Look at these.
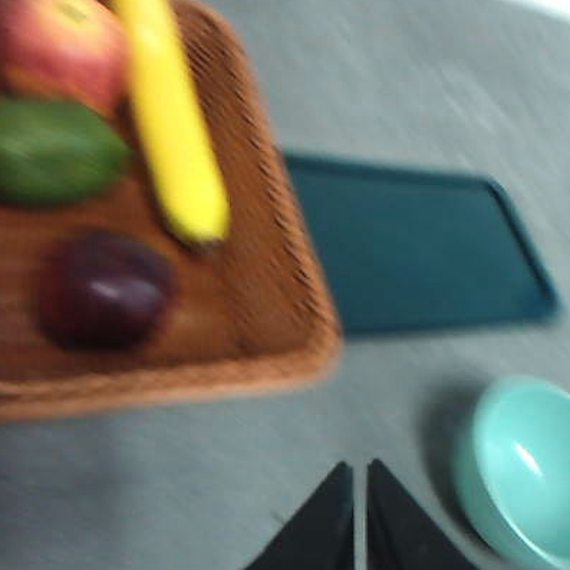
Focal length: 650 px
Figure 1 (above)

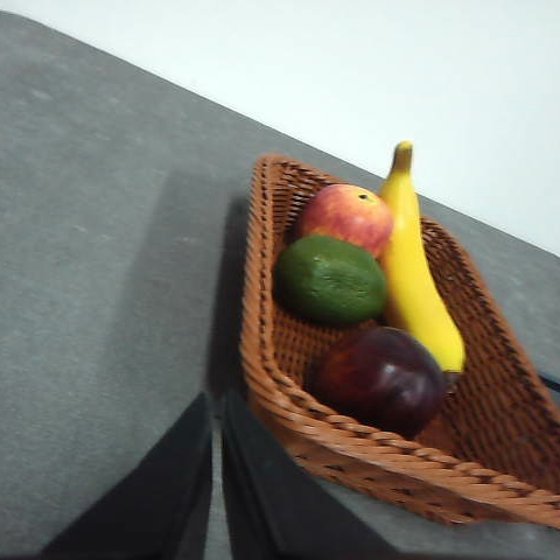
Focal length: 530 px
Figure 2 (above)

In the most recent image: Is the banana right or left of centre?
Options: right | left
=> right
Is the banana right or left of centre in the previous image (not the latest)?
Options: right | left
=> left
